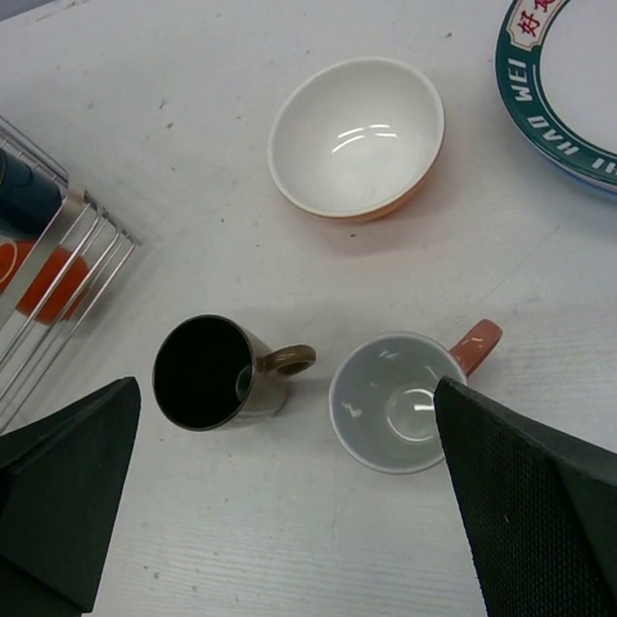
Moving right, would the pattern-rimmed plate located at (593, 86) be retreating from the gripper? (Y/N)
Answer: Y
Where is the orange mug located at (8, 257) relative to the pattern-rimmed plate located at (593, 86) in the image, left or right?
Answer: left
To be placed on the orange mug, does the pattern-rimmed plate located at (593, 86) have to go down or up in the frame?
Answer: down
